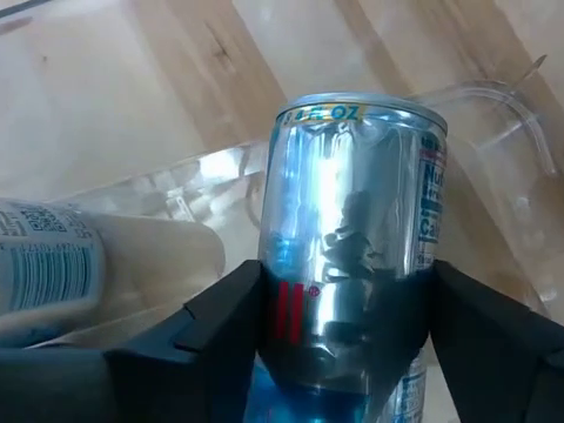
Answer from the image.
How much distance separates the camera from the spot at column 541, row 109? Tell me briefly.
About 4.8 inches from the camera.
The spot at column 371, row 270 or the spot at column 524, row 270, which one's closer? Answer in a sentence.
The spot at column 371, row 270 is closest.
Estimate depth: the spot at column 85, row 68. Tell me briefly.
Maybe 6.1 inches.
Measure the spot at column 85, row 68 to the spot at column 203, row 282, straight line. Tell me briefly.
About 3.8 inches, straight-line.
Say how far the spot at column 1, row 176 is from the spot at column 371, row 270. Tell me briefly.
About 6.1 inches apart.
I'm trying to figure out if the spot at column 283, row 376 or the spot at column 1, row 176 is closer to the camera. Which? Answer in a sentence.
The spot at column 283, row 376 is closer to the camera.
